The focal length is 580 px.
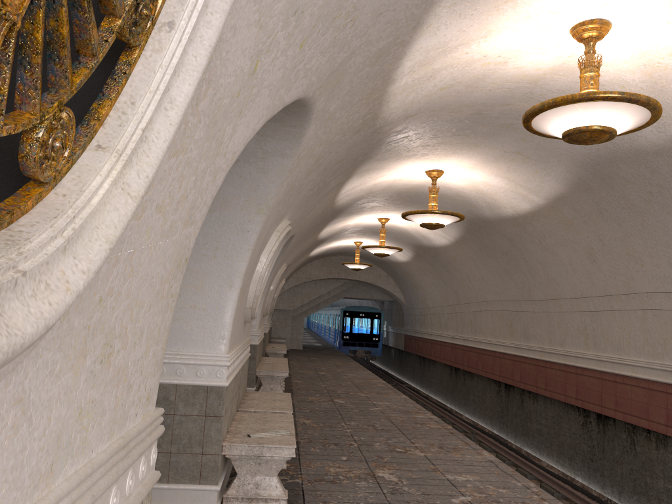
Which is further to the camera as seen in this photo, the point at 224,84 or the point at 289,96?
the point at 289,96

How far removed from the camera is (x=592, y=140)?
4.50m

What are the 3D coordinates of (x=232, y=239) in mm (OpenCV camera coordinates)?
(-837, -104, 4714)

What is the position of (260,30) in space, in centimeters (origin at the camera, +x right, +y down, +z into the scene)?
(-23, -69, 181)

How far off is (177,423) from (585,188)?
6073mm

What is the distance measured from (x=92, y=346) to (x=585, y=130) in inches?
162

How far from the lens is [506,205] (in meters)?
10.1

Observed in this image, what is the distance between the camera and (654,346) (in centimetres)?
803

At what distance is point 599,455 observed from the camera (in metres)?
9.43

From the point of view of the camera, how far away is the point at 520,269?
1172cm

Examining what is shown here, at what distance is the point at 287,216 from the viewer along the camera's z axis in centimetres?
646

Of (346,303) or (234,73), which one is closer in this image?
(234,73)

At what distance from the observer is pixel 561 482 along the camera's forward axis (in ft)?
33.0

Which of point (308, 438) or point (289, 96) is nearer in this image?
point (289, 96)

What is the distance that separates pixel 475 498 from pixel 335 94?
3.89 meters

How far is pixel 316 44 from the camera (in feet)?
8.53

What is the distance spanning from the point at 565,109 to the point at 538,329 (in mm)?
8170

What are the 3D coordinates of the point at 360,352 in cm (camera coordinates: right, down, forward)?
(120, 492, 2843)

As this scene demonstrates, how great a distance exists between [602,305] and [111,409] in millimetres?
9114

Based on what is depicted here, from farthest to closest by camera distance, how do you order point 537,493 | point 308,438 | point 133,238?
point 308,438, point 537,493, point 133,238

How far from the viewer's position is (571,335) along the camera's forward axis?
10.4 m

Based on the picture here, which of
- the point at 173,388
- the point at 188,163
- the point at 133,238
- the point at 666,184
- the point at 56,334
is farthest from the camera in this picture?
the point at 666,184

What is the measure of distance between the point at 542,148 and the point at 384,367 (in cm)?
2273
